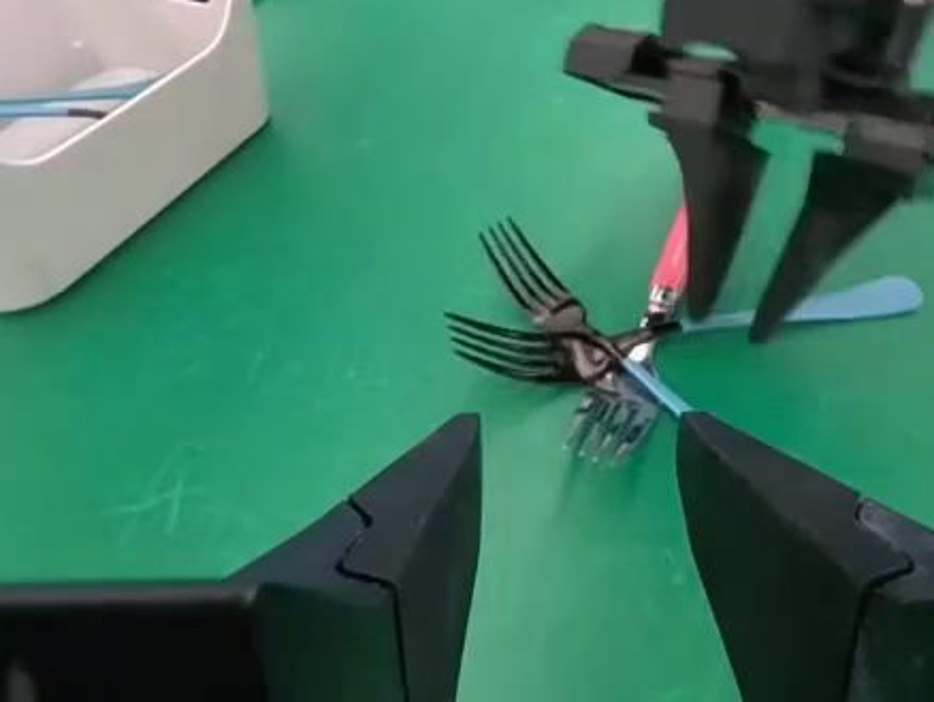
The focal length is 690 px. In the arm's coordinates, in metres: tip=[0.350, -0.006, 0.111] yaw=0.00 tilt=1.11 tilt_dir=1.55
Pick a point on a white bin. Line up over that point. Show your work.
White bin: pixel (15, 18)
Spot straight below the gripper: (544, 676)
Gap right in the picture ≈ -0.276 m
Gap up in the picture ≈ 0.306 m
Picture right, in the arm's axes = (cos(yaw), sin(yaw)) = (cos(0.00), sin(0.00)) = (1.000, 0.000)
Picture up, in the arm's axes = (-sin(yaw), cos(yaw)) = (0.000, 1.000)
Move = gap right * picture right + gap up * picture up = -0.276 * (1.000, 0.000) + 0.306 * (0.000, 1.000) = (-0.276, 0.306) m
Target = tip + move = (0.350, -0.006) + (-0.276, 0.306) = (0.074, 0.300) m
Distance to move = sqrt((-0.276)^2 + 0.306^2) = 0.412 m
Lined up already (within 0.02 m)? 0.412 >= 0.02, so no
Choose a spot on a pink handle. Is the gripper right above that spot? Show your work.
Pink handle: pixel (670, 272)
Spot straight below the gripper: (544, 676)
Gap right in the picture ≈ 0.056 m
Gap up in the picture ≈ 0.155 m
Picture right, in the arm's axes = (cos(yaw), sin(yaw)) = (cos(0.00), sin(0.00)) = (1.000, 0.000)
Picture up, in the arm's axes = (-sin(yaw), cos(yaw)) = (0.000, 1.000)
Move = gap right * picture right + gap up * picture up = 0.056 * (1.000, 0.000) + 0.155 * (0.000, 1.000) = (0.056, 0.155) m
Target = tip + move = (0.350, -0.006) + (0.056, 0.155) = (0.406, 0.149) m
Distance to move = sqrt(0.056^2 + 0.155^2) = 0.165 m
Lined up (within 0.02 m)? 0.165 >= 0.02, so no
